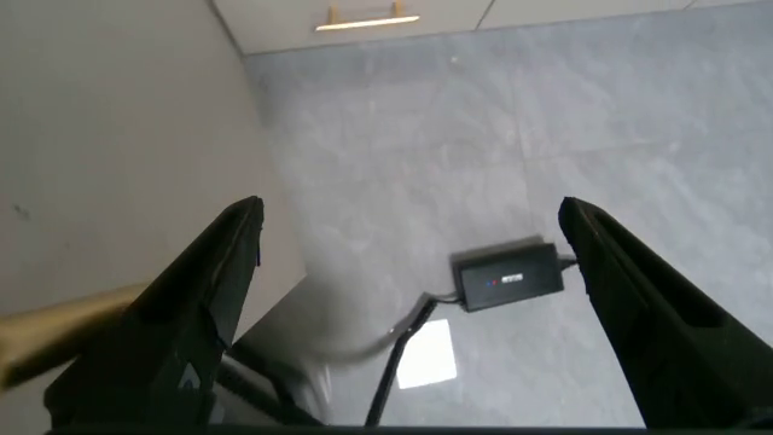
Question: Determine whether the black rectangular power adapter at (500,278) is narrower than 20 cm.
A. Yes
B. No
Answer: A.

